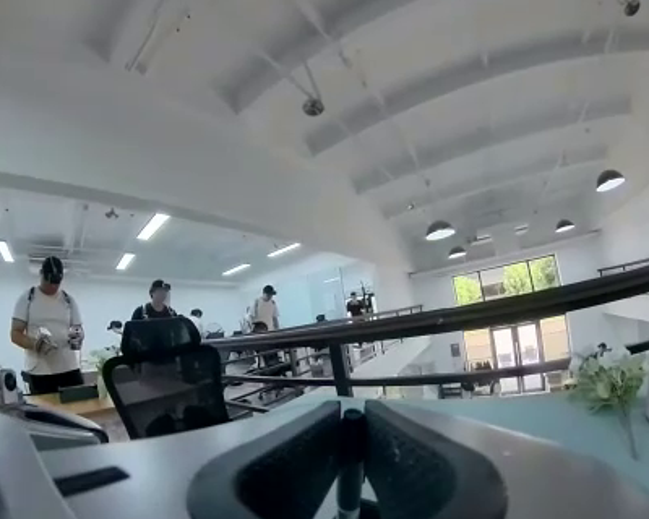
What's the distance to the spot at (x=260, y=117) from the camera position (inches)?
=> Looks like 128.4 in.
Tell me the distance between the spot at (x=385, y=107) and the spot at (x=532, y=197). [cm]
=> 475.5 cm
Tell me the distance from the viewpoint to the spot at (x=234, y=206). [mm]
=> 2806 mm, roughly.
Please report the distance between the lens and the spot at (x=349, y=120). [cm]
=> It's about 361.7 cm away.
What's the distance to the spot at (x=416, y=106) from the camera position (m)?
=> Maybe 3.151 m.
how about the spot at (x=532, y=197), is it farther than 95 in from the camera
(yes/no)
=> yes
